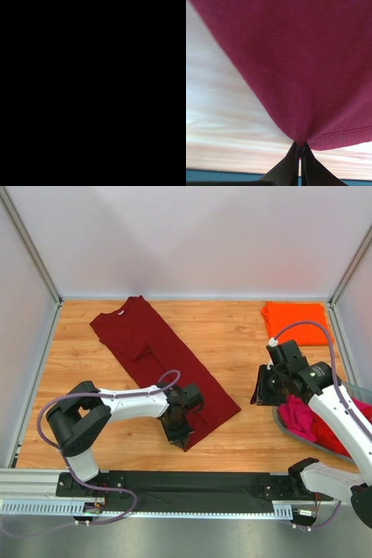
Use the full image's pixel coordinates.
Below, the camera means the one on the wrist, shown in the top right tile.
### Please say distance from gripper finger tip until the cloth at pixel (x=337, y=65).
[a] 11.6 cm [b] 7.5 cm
[b] 7.5 cm

